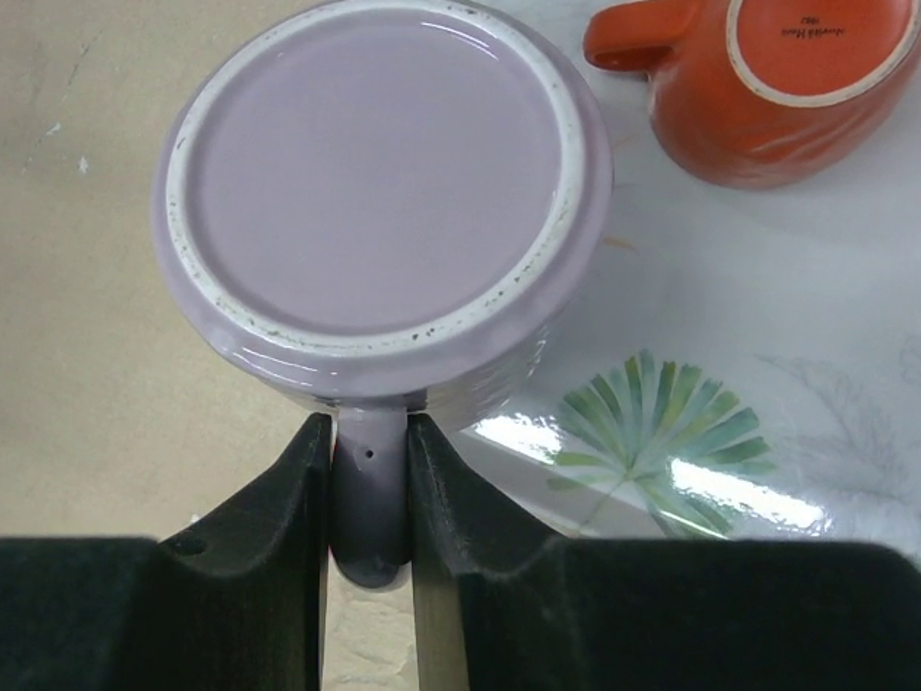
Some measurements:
Question: Suppose the image is mirrored top-to-bottom; is the lilac mug at <381, 193> then positioned higher in it than the orange mug at <781, 73>? Return JSON.
Answer: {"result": "yes"}

Question: As a diptych made by cutting this image in two, which panel omits the part of the leaf-print tray at <750, 402>, left or right? Return JSON.
Answer: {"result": "left"}

Question: Tap the lilac mug at <381, 193> on its right side, camera view. Does the lilac mug at <381, 193> end up closer or farther, relative to the orange mug at <781, 73>? Return JSON.
Answer: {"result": "farther"}

Question: If we want the lilac mug at <381, 193> and the orange mug at <781, 73> less likely to touch, which way should the orange mug at <781, 73> be nudged sideways in the picture, right or left? Return JSON.
Answer: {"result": "right"}

